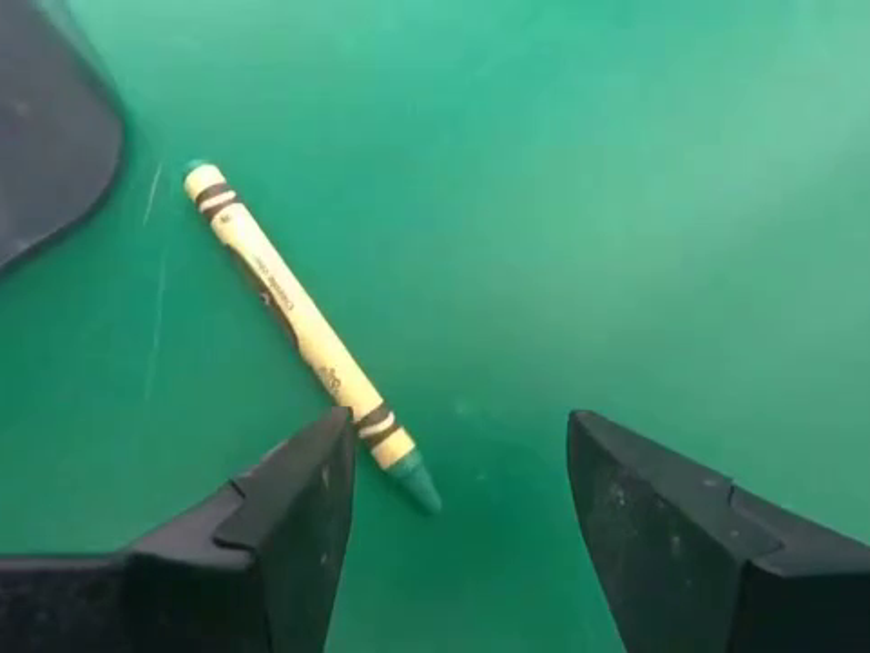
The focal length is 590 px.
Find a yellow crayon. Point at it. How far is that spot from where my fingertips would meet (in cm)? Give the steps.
Where the fingertips would meet: pixel (463, 434), depth ≈ 11.0 cm
Yellow crayon: pixel (299, 334), depth ≈ 12.8 cm
Forward = object depth − fingertip depth = 12.8 − 11.0 = 1.8 cm
Right of the fingertips ≈ -3.4 cm
Down from the fingertips ≈ -1.8 cm
Total distance = √(forward² + right² + down²) = √(1.8² + (-3.4)² + (-1.8)²) = 4.2 cm
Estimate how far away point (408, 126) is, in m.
0.136
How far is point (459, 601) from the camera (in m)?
0.125
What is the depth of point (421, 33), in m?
0.138
